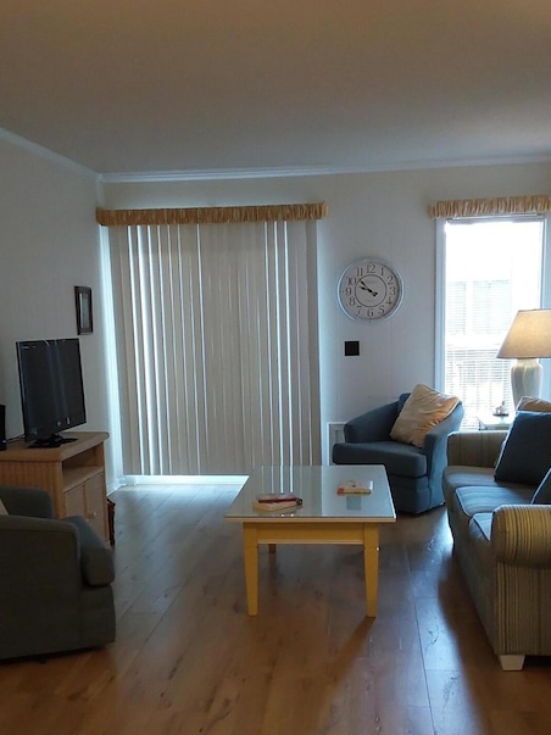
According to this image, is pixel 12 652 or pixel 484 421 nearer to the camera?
pixel 12 652

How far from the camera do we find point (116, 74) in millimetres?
3891

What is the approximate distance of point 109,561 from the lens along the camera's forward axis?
11.2 ft

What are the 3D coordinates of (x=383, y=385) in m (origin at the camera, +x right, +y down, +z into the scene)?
(0.88, 0.15, 6.75)

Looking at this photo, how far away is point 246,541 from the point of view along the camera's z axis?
382cm

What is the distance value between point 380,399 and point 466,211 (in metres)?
1.60

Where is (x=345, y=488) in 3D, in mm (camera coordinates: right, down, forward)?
(362, 625, 4247)

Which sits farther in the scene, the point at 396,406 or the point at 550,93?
the point at 396,406

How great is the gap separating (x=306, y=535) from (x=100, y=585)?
984 mm

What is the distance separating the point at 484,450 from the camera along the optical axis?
5.16 meters

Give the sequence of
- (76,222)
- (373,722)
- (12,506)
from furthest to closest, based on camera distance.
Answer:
(76,222), (12,506), (373,722)

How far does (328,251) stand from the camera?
671 cm

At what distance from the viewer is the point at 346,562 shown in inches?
182

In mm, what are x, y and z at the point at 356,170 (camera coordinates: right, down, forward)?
(637, -1551, 6662)

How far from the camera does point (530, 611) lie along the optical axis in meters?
3.16

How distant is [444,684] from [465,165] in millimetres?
4486

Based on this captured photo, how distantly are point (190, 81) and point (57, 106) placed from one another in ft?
2.71

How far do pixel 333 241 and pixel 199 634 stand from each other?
3.85 m

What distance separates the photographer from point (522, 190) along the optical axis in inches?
257

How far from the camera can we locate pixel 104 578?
339 centimetres

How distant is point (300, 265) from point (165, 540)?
2597 mm

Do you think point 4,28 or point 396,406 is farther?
point 396,406

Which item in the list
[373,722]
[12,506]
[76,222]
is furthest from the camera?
[76,222]
